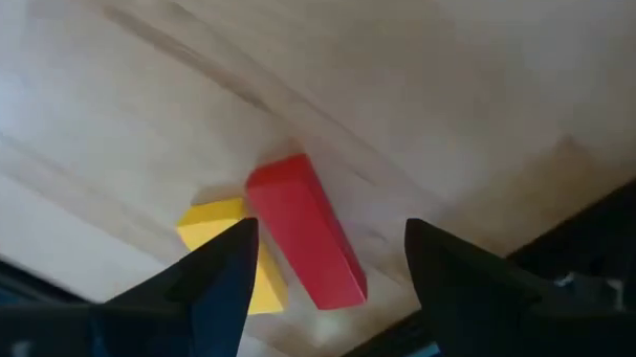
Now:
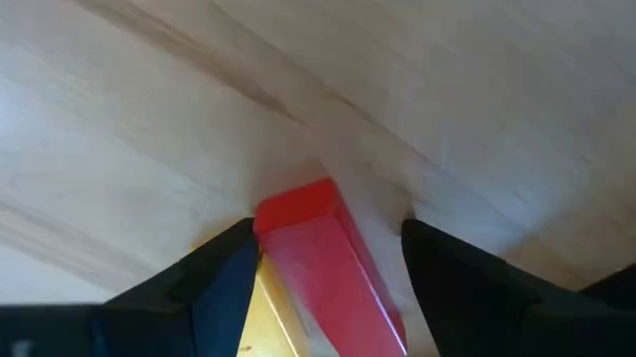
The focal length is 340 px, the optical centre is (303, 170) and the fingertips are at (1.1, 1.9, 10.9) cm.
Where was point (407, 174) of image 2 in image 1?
[358, 159]
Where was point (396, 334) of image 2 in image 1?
[357, 285]
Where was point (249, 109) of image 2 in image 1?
[241, 106]
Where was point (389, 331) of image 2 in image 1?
[352, 283]
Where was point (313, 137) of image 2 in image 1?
[289, 128]
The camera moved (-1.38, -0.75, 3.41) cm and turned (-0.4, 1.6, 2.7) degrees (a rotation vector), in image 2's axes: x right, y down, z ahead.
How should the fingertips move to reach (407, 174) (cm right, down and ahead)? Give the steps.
Match in image 1: (358, 159)
Lens distortion: small
With the camera's turn undone = (358, 159) rotated by (0.4, -1.6, -2.7) degrees = (348, 154)
Parallax in x = 348 - 407 = -59 px
Pixels from centre = 348 - 303 = 45 px
Depth = (focal length × move right - pixels from centre × move ahead) / parallax = (340 × (-1.38) - 45 × 3.41) / (-59) = (-469.2 - 153.45) / (-59) = -622.65 / (-59) = 10.6 cm
Right of the camera = (x - centre x) × depth / focal length = (407 - 303) × 10.6 / 340 = 3.2 cm
Down from the camera = (y - centre y) × depth / focal length = (174 - 170) × 10.6 / 340 = 0.1 cm
Offset = (right, down, depth) - fingertips = (3.2, 0.1, 10.6) - (1.1, 1.9, 10.9) = (2.1, -1.8, -0.3) cm
Would the fingertips close on that exact spot? maybe
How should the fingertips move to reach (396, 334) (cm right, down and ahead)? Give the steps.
Match in image 1: (357, 285)
Lens distortion: small
With the camera's turn undone = (357, 285) rotated by (0.4, -1.6, -2.7) degrees = (352, 279)
Parallax in y = 279 - 334 = -55 px
Pixels from centre = 279 - 170 = 109 px
Depth = (focal length × move down - pixels from centre × move ahead) / parallax = (340 × (-0.75) - 109 × 3.41) / (-55) = (-255 - 371.69) / (-55) = -626.69 / (-55) = 11.4 cm
Right of the camera = (x - centre x) × depth / focal length = (396 - 303) × 11.4 / 340 = 3.1 cm
Down from the camera = (y - centre y) × depth / focal length = (334 - 170) × 11.4 / 340 = 5.5 cm
Offset = (right, down, depth) - fingertips = (3.1, 5.5, 11.4) - (1.1, 1.9, 10.9) = (2.0, 3.6, 0.5) cm
Would the fingertips close on that exact spot? no
